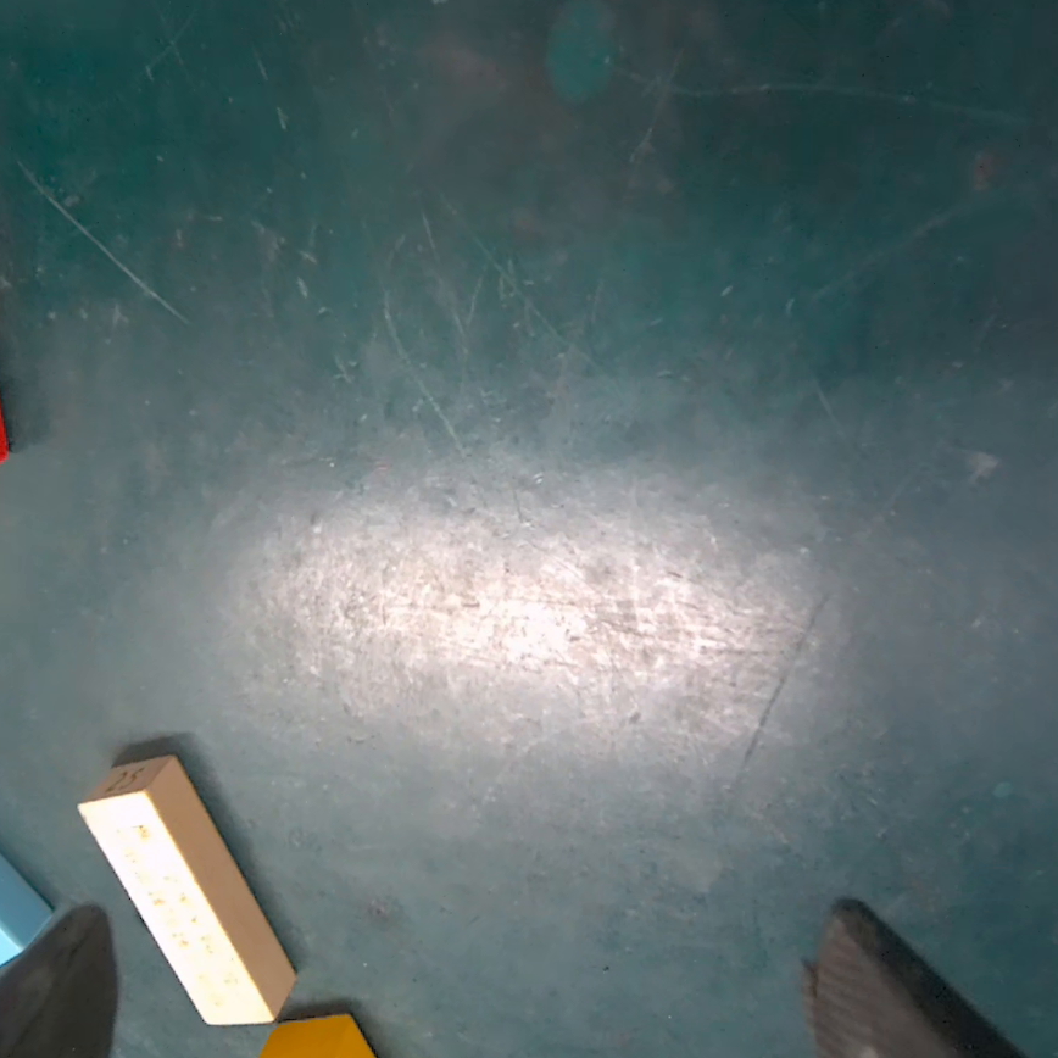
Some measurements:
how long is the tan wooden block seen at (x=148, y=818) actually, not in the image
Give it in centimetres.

Roughly 8.0 cm

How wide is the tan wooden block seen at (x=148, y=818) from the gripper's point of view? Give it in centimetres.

Roughly 2.8 cm

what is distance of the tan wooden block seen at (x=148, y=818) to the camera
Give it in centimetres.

Roughly 21.4 cm

